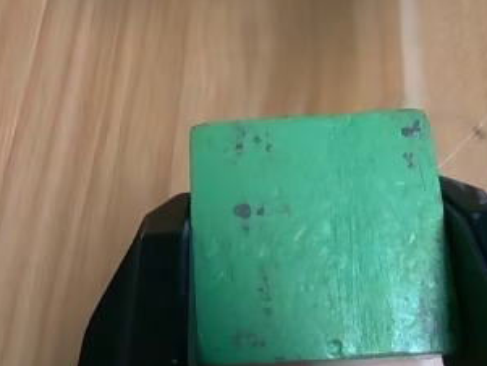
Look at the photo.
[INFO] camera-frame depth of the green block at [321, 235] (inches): 4
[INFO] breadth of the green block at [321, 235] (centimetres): 4
